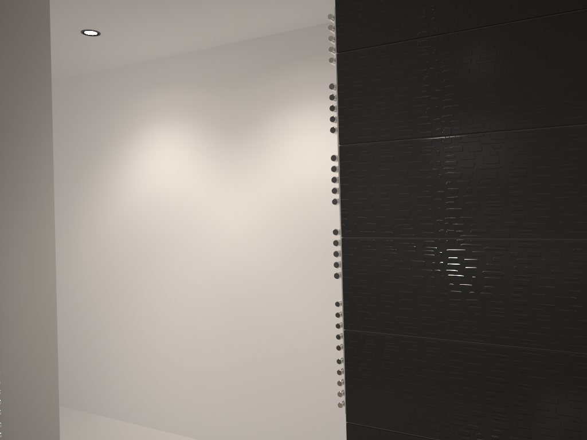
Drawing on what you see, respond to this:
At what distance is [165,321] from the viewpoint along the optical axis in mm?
3438

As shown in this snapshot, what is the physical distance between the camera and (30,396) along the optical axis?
189cm

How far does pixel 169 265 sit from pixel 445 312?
2380 mm

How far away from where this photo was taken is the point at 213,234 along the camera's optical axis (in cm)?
324

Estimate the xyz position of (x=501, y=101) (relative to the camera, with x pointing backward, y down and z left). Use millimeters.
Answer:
(-1325, -267, -542)

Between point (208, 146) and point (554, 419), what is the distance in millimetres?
2490

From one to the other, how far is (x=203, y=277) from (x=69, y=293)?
131cm

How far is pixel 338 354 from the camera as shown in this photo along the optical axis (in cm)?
284

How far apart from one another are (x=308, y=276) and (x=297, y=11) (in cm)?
145

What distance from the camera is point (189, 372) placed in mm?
3344

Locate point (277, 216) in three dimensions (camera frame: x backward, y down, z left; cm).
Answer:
(-302, 8, 9)

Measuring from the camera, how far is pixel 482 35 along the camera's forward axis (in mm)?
1346

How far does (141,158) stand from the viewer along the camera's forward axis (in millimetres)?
3528

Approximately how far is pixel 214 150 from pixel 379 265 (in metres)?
1.97

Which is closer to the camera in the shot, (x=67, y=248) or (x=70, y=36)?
(x=70, y=36)

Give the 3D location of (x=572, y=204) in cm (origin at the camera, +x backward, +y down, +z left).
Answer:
(-125, 0, -69)

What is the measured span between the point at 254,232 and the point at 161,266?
784 mm

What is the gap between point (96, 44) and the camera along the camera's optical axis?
3134 millimetres

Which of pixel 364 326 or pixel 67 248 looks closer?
pixel 364 326

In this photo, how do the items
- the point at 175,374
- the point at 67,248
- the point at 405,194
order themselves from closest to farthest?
the point at 405,194 < the point at 175,374 < the point at 67,248

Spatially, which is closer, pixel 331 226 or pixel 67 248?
pixel 331 226

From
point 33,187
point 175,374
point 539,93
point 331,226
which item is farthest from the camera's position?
point 175,374

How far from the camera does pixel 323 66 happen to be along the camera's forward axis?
9.42 feet
